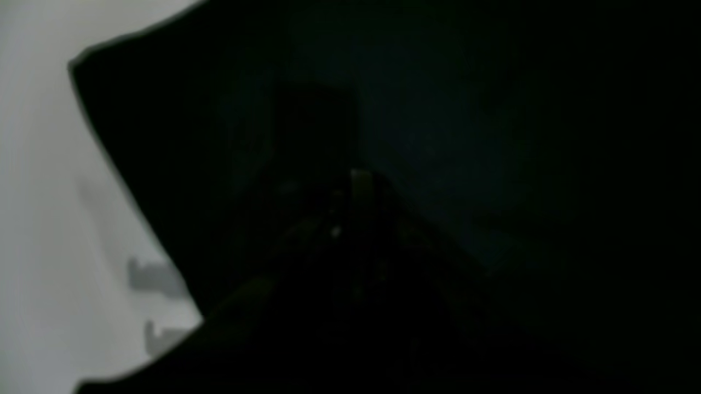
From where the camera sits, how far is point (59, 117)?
0.16 metres

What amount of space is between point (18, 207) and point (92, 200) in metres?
0.04

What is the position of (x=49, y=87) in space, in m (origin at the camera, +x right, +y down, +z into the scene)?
(-0.165, -0.061, 0.157)

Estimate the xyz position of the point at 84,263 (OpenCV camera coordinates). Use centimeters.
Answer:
(-14.9, 3.5, 16.0)

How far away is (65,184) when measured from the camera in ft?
0.52

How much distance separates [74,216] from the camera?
16.0 cm

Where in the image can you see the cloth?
(383, 109)

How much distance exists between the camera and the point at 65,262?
0.16 m

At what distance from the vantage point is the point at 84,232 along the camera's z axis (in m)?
0.16

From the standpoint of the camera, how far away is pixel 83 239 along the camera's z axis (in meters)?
0.16

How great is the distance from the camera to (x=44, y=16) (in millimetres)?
156

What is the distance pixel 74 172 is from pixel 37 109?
0.126 ft

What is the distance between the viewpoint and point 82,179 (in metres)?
0.16
